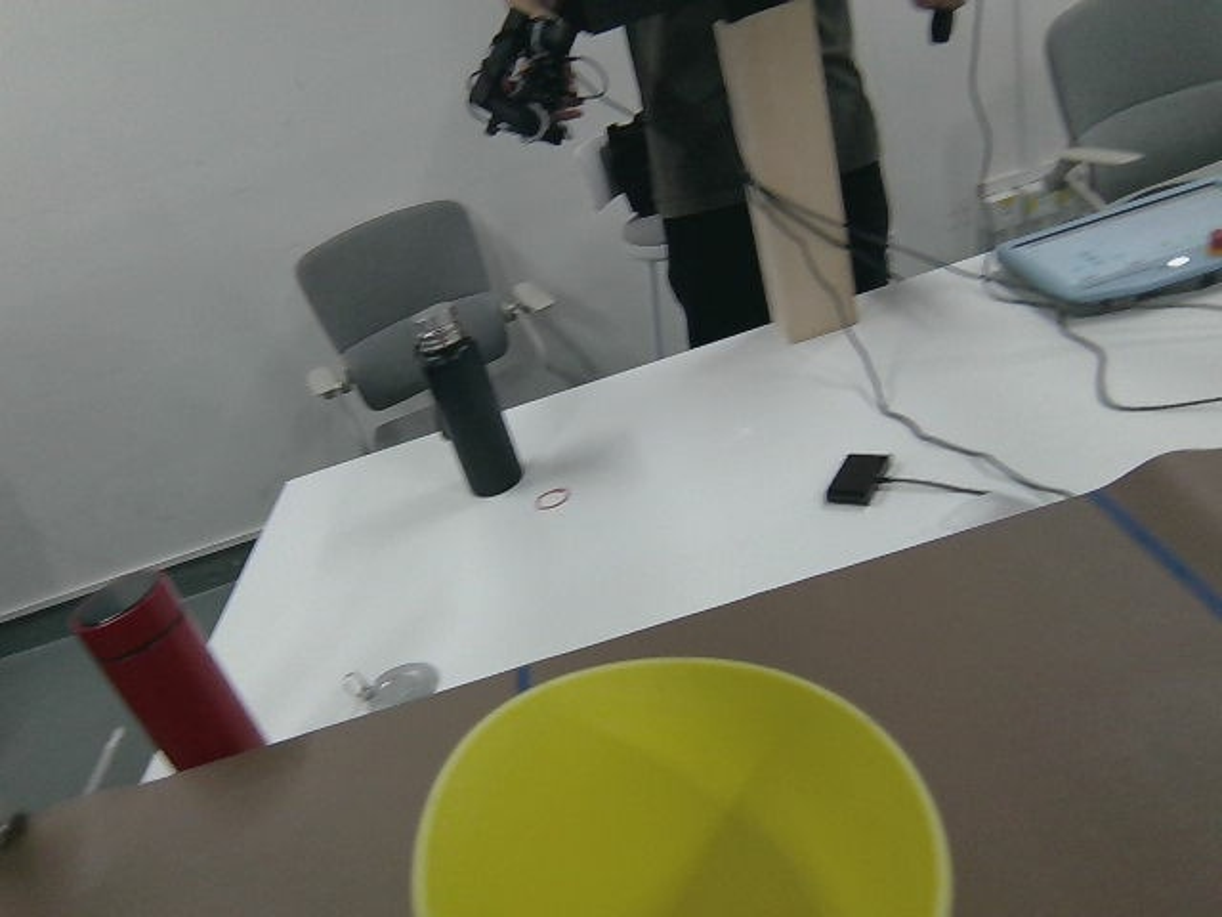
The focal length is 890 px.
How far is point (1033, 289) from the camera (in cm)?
95.1
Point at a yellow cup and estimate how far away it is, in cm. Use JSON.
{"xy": [652, 788], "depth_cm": 17.0}
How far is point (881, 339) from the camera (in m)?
1.020
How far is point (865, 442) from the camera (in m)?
0.851
